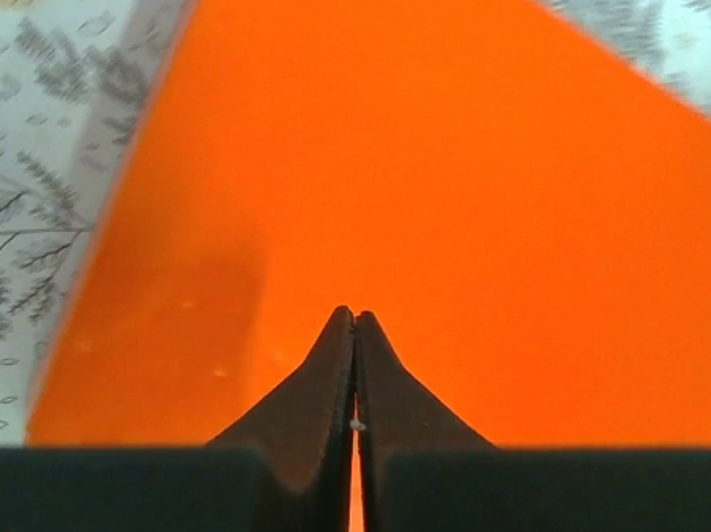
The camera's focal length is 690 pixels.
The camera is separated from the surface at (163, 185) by 19 cm.
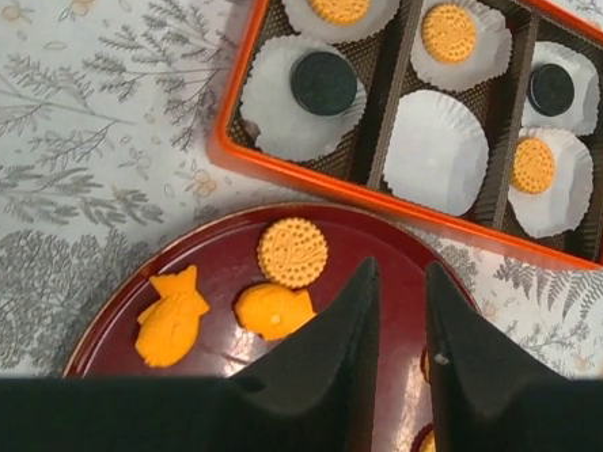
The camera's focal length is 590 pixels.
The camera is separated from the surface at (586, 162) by 47 cm.
